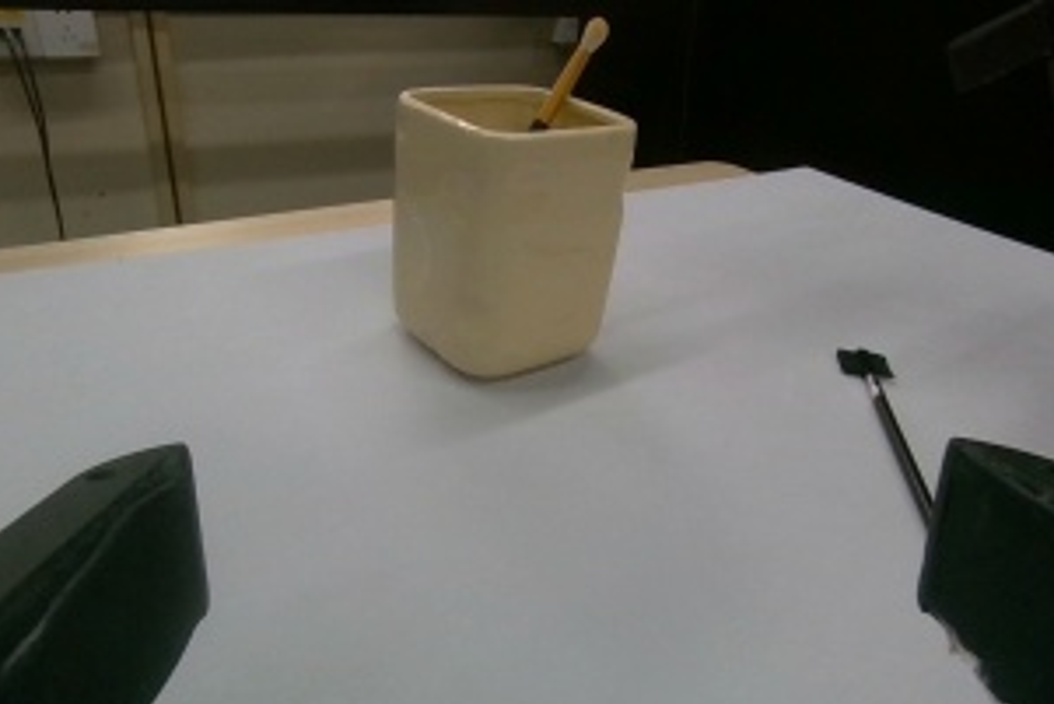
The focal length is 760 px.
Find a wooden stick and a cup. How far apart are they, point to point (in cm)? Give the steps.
Wooden stick: pixel (551, 106), depth ≈ 34.2 cm
Cup: pixel (509, 190), depth ≈ 28.8 cm
Difference in the image plane ≈ 5.8 cm
Depth difference = 34.2 - 28.8 = 5.4 cm
Straight-line distance = sqrt(difference in the image plane^2 + depth difference^2) = sqrt(5.8^2 + 5.4^2) = 7.9 cm
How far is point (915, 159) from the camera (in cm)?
107.9
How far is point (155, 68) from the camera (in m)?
1.31
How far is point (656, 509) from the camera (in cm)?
28.1
